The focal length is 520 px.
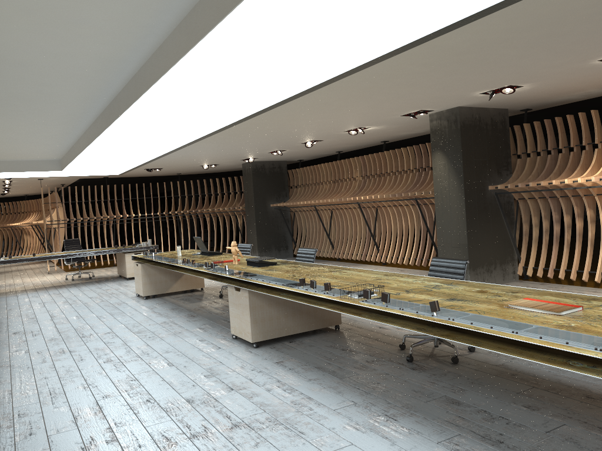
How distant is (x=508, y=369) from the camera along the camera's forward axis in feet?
13.9

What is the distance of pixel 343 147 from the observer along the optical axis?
1252cm

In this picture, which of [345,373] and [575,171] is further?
[575,171]

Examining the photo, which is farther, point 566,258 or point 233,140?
point 233,140

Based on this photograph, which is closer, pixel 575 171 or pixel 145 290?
pixel 575 171

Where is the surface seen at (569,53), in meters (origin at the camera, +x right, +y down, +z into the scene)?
(2.67, -1.63, 5.18)

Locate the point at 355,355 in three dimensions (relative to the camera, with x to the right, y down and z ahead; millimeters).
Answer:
(519, 1313, 4918)

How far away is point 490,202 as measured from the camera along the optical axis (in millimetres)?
8135

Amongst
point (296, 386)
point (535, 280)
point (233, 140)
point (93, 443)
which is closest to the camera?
point (93, 443)

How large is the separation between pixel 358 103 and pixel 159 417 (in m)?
4.77

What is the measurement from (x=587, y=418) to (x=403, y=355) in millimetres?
1785

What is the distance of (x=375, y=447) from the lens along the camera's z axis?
121 inches

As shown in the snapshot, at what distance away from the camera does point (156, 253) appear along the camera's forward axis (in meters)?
9.58

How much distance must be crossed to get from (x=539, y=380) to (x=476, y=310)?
132cm

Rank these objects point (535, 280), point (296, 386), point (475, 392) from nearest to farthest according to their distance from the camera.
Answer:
point (475, 392) → point (296, 386) → point (535, 280)

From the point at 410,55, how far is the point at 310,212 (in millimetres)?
9460

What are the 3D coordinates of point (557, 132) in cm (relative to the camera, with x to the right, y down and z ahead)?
(672, -221, 1365)

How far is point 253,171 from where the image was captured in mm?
14394

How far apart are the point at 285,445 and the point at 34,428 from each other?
187cm

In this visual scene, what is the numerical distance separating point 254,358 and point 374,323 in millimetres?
1733

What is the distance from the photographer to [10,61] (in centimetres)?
420

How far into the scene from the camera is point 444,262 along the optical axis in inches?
194

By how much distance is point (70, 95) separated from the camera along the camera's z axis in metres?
5.44
